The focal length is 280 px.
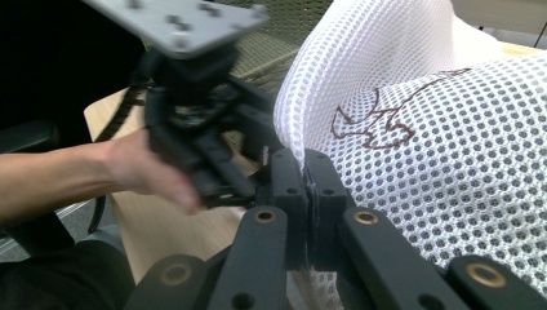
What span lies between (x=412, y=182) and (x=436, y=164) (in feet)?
0.04

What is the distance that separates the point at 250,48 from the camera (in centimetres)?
57.8

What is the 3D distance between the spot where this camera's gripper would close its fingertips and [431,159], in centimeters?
5.6

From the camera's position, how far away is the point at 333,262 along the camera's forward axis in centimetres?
8.3

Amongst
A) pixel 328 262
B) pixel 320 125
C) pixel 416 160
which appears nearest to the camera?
pixel 328 262

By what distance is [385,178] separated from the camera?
0.12m

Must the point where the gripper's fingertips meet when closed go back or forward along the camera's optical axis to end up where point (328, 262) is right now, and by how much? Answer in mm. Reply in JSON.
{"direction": "back", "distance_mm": 29}

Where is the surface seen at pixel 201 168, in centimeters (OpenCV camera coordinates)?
(-4.1, 0.8, 16.4)

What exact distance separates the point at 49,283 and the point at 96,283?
1.96 inches

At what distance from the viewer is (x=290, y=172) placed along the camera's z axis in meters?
0.09

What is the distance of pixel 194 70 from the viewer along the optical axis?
0.477 ft

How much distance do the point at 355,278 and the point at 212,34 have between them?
0.12 meters

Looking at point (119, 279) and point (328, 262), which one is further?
point (119, 279)

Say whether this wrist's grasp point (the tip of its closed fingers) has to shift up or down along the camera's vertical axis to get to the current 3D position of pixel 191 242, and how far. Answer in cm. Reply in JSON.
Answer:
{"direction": "down", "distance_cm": 7.9}

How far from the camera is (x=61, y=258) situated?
0.36 metres

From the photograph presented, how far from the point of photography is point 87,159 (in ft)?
0.74

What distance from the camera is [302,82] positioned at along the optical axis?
0.14 meters

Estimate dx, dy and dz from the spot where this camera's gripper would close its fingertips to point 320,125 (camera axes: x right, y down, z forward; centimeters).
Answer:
(1.7, -2.4, 3.7)

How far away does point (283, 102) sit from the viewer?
0.424 feet

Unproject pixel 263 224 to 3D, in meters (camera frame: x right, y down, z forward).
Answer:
(-0.002, 0.017, 0.069)

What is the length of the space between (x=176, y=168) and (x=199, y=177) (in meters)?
0.02

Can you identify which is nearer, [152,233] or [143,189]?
[143,189]

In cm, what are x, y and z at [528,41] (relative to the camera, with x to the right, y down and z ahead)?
(103.8, -46.1, 113.0)

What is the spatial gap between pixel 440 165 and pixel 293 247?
0.227 ft

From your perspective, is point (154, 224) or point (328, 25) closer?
point (328, 25)

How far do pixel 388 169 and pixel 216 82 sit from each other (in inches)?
4.26

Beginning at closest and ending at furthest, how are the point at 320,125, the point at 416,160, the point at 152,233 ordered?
the point at 416,160 → the point at 320,125 → the point at 152,233
